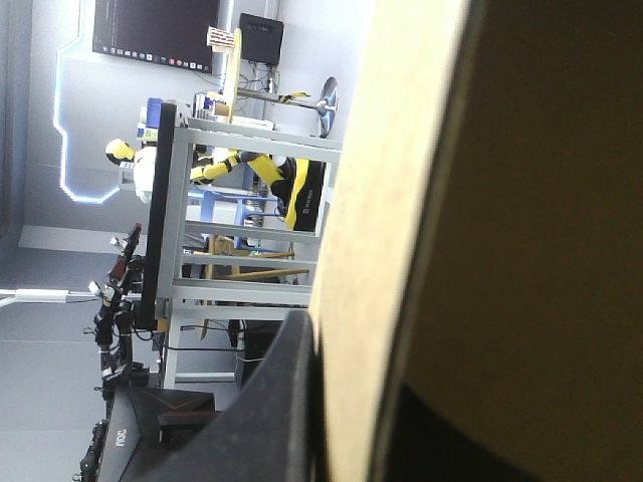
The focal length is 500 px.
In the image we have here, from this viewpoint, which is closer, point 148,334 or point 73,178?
point 148,334

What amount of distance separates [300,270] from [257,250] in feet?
3.110

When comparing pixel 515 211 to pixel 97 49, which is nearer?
pixel 515 211

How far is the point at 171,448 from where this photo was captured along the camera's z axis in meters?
1.675

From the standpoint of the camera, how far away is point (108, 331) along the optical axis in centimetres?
210.2

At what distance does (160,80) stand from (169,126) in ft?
15.502

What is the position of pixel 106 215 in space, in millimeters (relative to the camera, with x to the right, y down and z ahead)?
(-2651, -11, 6299)

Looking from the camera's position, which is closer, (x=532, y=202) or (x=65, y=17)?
(x=532, y=202)

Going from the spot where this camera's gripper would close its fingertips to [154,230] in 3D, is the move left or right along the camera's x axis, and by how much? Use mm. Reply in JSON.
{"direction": "left", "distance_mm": 586}

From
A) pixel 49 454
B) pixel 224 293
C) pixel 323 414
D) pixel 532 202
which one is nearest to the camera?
pixel 532 202

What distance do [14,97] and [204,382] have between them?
13.937 ft

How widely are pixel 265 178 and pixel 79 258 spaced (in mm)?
2914

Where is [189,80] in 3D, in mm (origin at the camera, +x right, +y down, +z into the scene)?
(-1560, -1654, 6080)

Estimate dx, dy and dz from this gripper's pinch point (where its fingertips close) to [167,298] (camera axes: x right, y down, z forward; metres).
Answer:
(-0.576, 0.285, 1.787)

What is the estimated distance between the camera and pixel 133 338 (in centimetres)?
224.1

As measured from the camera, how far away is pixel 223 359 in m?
3.631

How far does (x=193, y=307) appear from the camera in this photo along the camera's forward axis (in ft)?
6.919

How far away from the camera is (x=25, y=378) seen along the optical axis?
3.312m

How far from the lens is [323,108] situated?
4139 mm

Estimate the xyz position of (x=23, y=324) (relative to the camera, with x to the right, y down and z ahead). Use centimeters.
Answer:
(-226.4, 83.9, 387.0)

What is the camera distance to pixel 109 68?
588.3cm

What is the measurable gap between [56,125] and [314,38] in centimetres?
333.9

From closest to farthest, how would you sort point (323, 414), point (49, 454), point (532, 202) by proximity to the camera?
point (532, 202)
point (323, 414)
point (49, 454)

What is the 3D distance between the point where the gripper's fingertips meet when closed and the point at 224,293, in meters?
1.960

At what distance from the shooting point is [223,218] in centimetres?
520.2

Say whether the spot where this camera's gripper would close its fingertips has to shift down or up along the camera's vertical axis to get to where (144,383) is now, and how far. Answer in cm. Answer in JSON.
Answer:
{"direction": "down", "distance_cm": 75.4}

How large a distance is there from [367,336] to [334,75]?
159.41 inches
